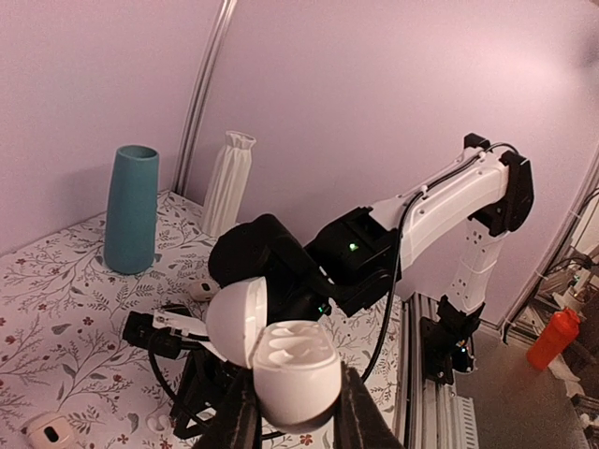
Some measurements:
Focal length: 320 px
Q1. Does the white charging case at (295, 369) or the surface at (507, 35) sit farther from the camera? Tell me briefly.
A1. The surface at (507, 35) is deeper.

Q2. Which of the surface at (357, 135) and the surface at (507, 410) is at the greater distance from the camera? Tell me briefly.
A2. the surface at (357, 135)

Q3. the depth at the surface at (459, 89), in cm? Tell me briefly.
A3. It's 62.1cm away.

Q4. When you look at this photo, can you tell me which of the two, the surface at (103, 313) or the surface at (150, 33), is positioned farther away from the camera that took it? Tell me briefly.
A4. The surface at (150, 33), it's more distant.

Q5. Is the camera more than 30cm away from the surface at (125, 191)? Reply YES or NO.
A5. YES

